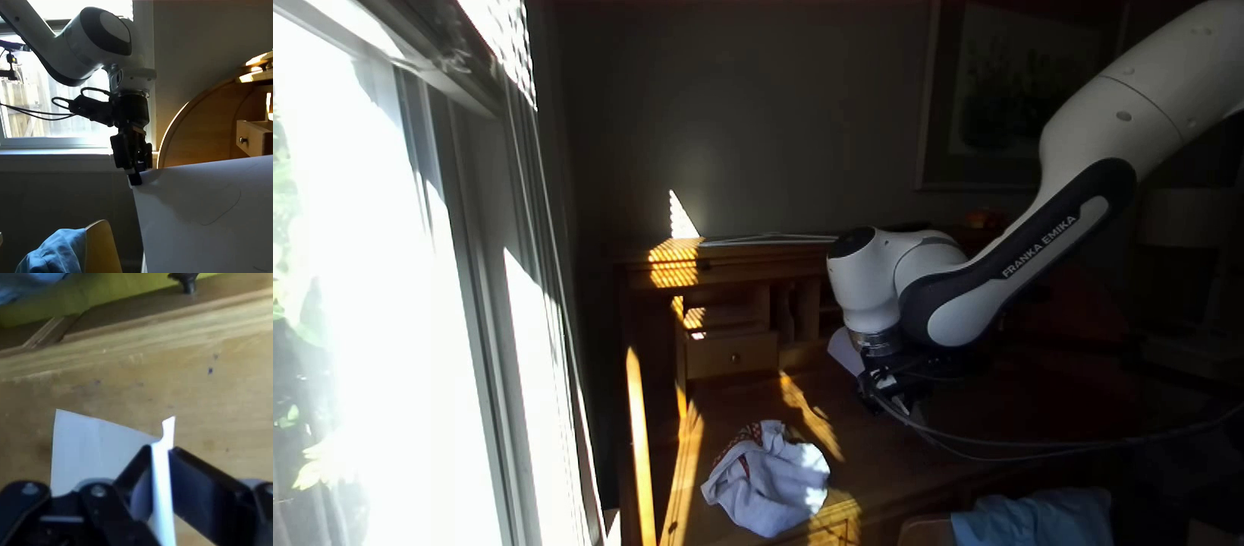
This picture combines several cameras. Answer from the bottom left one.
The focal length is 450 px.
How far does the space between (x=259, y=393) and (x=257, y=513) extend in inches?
8.58

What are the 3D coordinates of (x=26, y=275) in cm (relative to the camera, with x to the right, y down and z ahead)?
(-8.2, -10.0, 33.2)

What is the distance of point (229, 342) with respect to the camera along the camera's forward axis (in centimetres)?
30.7

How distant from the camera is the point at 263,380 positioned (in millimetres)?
317

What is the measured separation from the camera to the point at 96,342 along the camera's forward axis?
1.106 feet

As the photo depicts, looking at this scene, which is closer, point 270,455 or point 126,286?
point 270,455

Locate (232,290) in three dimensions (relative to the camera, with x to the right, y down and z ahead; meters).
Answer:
(0.069, -0.086, 0.339)

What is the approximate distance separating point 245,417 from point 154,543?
0.830 feet

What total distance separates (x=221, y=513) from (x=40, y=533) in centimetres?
5.0

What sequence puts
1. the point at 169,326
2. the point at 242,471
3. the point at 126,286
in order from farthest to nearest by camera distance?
the point at 126,286 → the point at 242,471 → the point at 169,326

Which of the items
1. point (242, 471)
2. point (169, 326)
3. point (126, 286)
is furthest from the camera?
point (126, 286)

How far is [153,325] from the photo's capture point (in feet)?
1.057

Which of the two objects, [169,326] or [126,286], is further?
[126,286]

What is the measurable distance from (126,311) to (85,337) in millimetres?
56

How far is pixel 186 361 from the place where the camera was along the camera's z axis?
322mm

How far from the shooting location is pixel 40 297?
574mm

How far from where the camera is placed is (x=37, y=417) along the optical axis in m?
0.389

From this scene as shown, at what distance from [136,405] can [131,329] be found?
2.38 inches

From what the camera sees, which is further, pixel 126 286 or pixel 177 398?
pixel 126 286

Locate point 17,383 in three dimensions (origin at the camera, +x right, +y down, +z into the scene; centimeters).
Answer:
(-10.0, -2.2, 37.2)

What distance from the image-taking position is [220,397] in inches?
13.12

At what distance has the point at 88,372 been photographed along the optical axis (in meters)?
0.347
